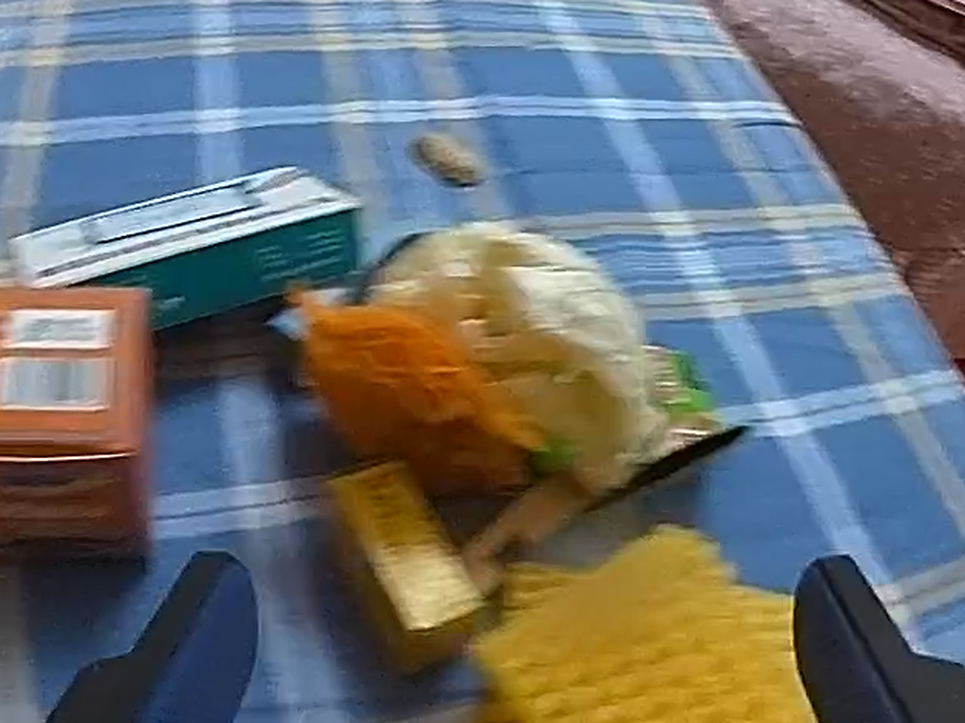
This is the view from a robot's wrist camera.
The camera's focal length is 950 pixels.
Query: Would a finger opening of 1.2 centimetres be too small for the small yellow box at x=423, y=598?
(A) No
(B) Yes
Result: (B)
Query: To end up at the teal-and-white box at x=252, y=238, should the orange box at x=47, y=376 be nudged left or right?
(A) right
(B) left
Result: (A)
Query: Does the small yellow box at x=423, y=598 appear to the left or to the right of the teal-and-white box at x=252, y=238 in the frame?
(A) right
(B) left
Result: (A)
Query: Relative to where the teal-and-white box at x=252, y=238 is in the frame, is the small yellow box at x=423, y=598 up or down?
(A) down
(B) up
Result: (A)
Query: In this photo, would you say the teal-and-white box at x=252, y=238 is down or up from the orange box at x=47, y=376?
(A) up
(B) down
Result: (A)
